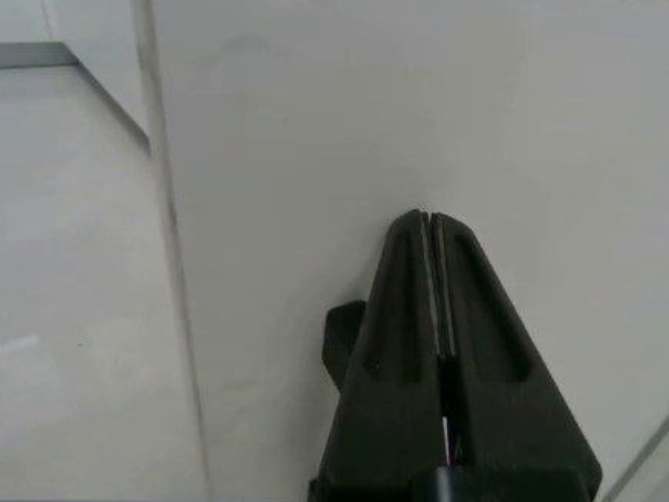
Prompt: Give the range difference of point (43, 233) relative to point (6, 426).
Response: 42.0 centimetres

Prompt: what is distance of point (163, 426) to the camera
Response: 85.6 centimetres

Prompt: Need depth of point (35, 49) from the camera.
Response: 184.3 centimetres

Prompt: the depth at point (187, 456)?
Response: 81.4 centimetres

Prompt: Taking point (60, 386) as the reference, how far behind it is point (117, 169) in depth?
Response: 64.5 centimetres

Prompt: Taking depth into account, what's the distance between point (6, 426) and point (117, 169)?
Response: 89.2 centimetres

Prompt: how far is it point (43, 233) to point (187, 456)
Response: 73.9 centimetres

